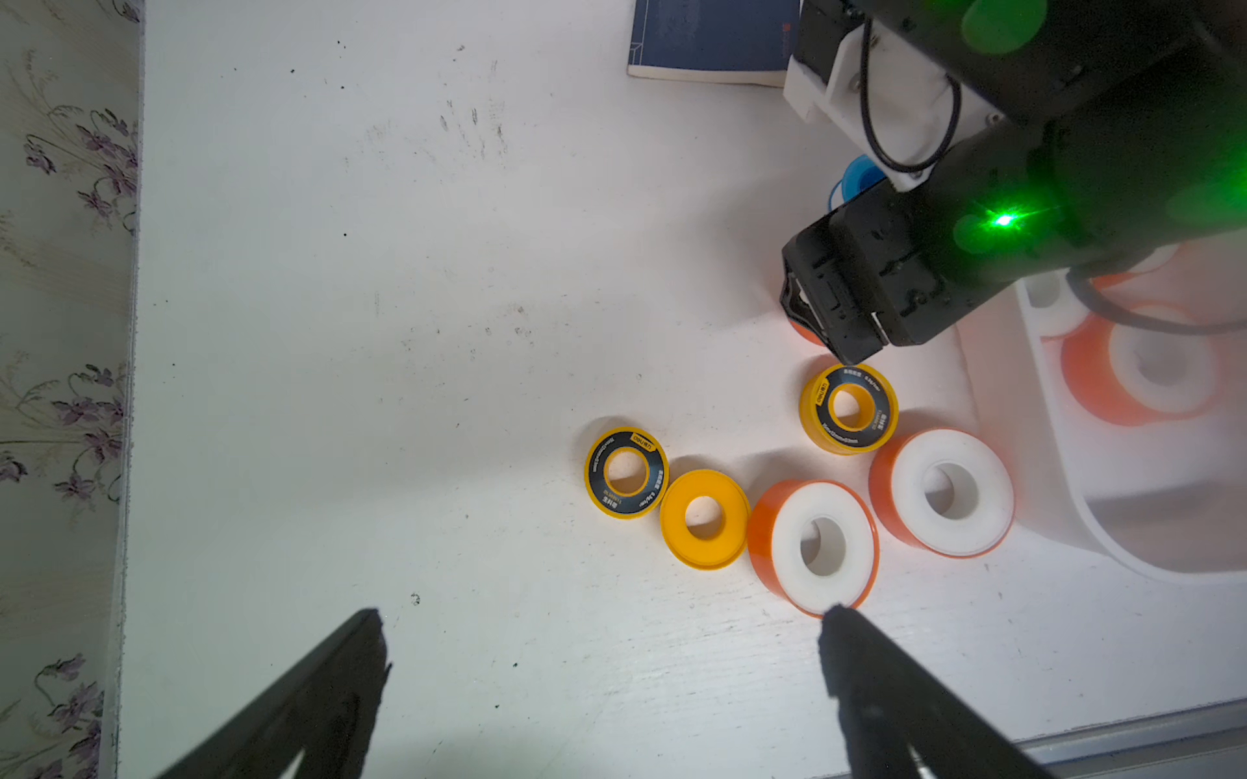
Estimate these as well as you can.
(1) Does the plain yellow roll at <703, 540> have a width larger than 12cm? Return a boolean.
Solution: false
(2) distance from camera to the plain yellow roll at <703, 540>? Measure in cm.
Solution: 27cm
